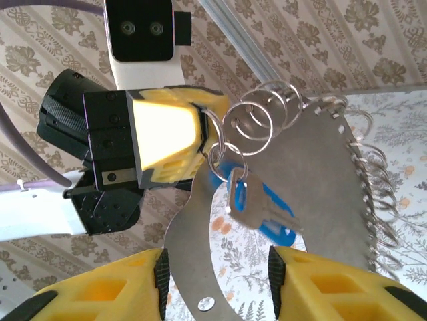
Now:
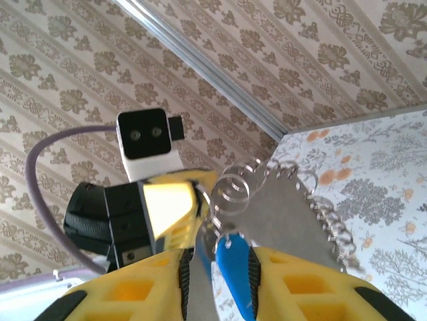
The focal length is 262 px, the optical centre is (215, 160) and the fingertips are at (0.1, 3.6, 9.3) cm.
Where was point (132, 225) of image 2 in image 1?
[116, 143]
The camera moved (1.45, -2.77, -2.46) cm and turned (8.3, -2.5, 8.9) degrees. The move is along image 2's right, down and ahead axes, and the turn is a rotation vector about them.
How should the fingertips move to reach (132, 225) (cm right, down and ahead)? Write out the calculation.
In image 1: (116, 143)
Lens distortion: small
With the camera's turn undone = (116, 143) rotated by (-8.3, 2.5, -8.9) degrees = (130, 195)
Disparity in y = 195 - 225 = -30 px
Pixels from centre = 195 - 160 = 35 px
Depth = (focal length * move down - pixels from centre * move ahead) / disparity = (262 * (-2.77) - 35 * (-2.46)) / (-30) = (-725.74 - (-86.1)) / (-30) = -639.64 / (-30) = 21.3 cm
Right of the camera = (x - centre x) * depth / focal length = (132 - 215) * 21.3 / 262 = -6.7 cm
Down from the camera = (y - centre y) * depth / focal length = (225 - 160) * 21.3 / 262 = 5.3 cm
Offset = (right, down, depth) - fingertips = (-6.7, 5.3, 21.3) - (0.1, 3.6, 9.3) = (-6.8, 1.7, 12.0) cm
If I closed now, would that point be between the fingertips? no
